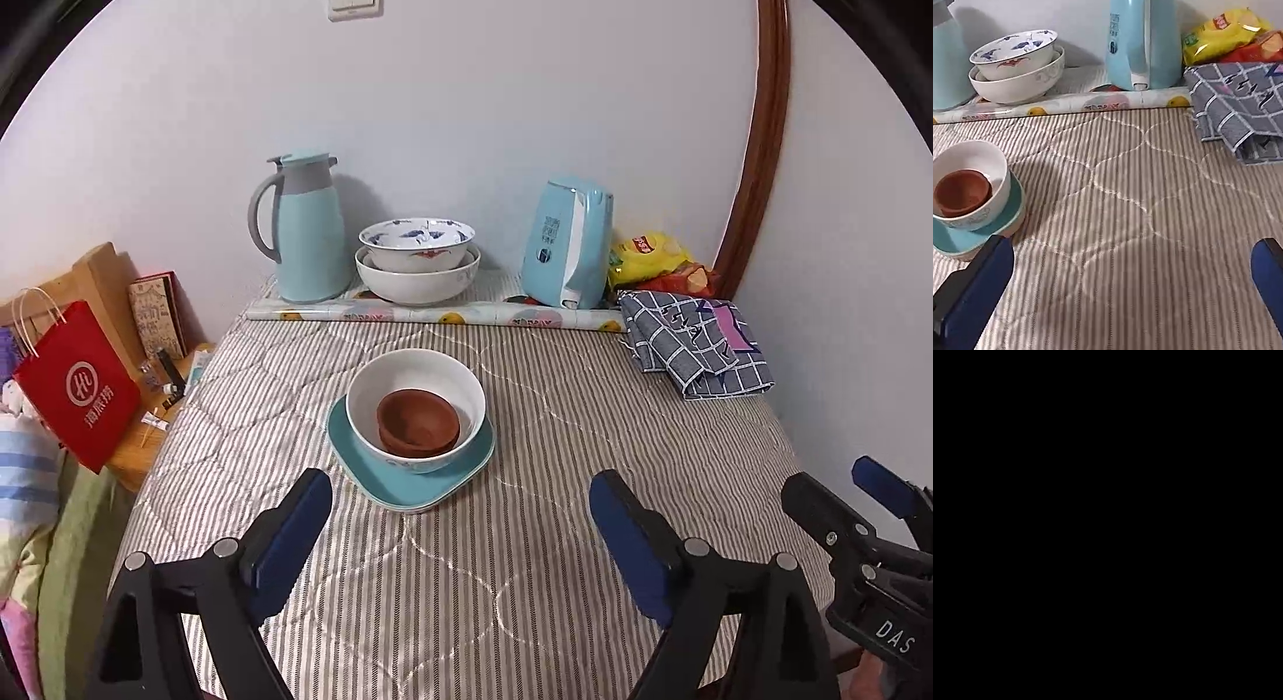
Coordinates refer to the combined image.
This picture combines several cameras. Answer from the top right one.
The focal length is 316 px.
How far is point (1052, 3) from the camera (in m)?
0.604
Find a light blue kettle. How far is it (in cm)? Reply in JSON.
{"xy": [1145, 29], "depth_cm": 44.9}
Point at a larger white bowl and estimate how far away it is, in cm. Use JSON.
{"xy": [1019, 87], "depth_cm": 51.5}
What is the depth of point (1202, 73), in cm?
48.9
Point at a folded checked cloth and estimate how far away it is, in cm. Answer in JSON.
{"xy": [1275, 112], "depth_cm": 45.9}
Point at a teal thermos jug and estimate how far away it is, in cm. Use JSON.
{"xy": [935, 53], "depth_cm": 51.8}
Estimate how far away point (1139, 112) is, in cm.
54.0
